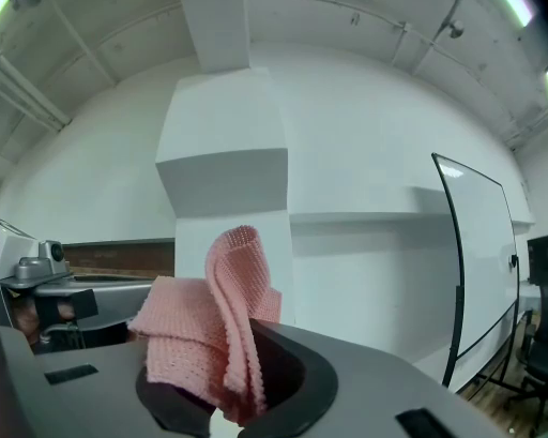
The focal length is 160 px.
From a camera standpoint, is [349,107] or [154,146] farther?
[349,107]

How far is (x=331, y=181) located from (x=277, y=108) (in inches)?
12.79

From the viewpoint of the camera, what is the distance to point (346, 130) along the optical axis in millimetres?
722

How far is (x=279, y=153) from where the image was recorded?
0.446m

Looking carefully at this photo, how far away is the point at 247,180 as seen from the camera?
477 millimetres

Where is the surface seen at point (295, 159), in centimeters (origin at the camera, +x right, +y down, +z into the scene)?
(9.0, -23.9, 63.7)

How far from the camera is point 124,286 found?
7.8 centimetres

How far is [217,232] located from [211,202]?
4.01 inches

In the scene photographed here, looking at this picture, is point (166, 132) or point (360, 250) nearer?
point (166, 132)

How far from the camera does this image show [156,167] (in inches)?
15.96

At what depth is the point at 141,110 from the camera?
72.4cm

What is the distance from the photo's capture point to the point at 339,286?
0.662m

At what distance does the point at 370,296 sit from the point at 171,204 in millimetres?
920

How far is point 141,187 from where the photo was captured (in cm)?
57.3

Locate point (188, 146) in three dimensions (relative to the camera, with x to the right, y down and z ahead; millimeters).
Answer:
(-244, -223, 422)

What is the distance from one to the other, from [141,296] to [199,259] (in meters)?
0.432

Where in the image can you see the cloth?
(212,333)
